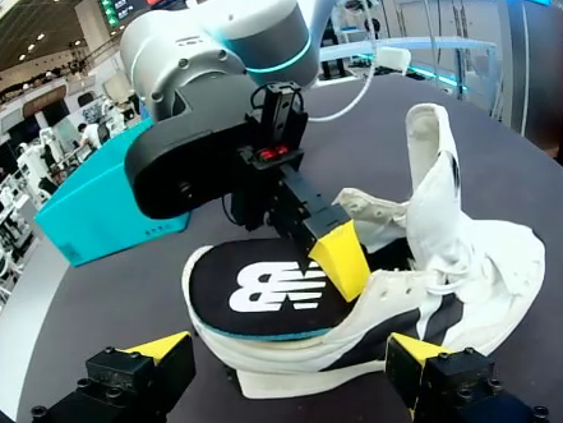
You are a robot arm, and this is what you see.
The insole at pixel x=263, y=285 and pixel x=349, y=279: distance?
About 4.6 cm apart.
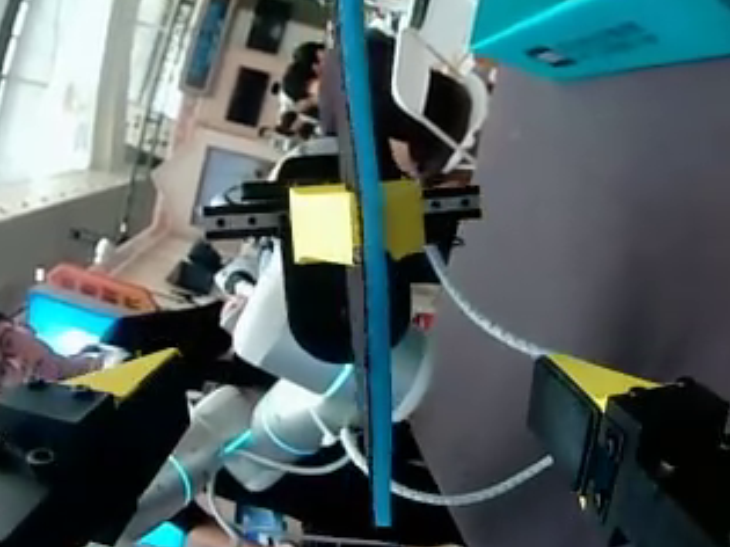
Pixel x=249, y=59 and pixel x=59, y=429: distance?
About 738.3 cm apart.
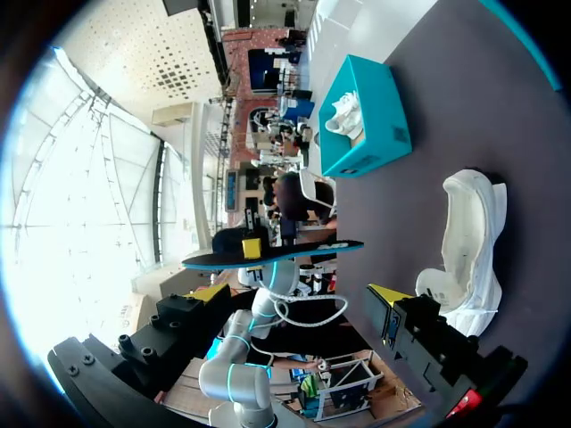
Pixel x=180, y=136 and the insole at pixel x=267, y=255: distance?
About 852.7 cm apart.
